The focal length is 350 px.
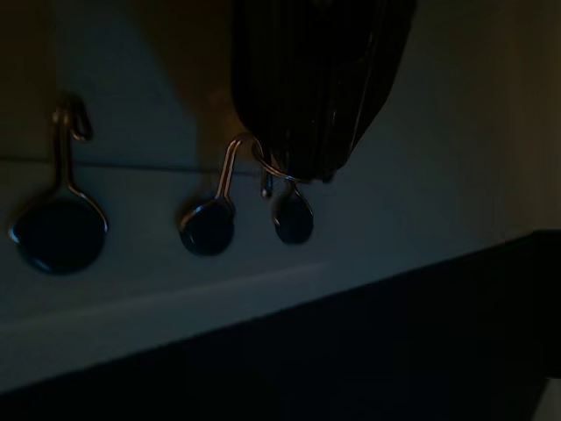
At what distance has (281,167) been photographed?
9.2cm
